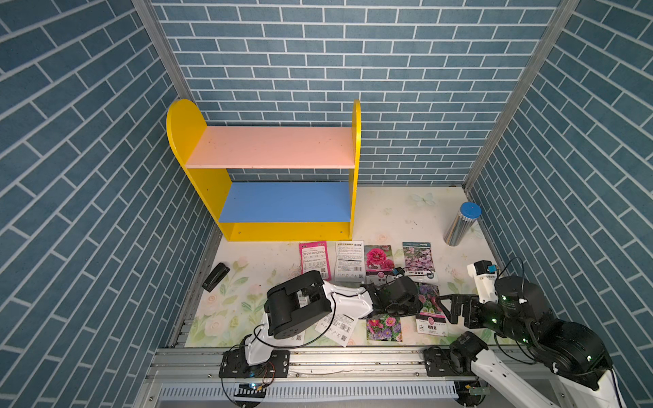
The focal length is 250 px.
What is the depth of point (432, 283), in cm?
92.1
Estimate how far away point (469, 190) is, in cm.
127.7
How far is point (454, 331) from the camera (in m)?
0.82
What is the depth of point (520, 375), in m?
0.59
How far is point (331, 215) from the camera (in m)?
0.93
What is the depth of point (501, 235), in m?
1.02
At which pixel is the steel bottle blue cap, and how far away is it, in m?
(463, 220), 0.901 m
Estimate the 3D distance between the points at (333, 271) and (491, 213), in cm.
73.5
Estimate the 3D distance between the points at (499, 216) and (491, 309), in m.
0.65
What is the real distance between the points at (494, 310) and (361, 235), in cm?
59.1
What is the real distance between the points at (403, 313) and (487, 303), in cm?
26.5
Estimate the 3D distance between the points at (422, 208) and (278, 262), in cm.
67.7
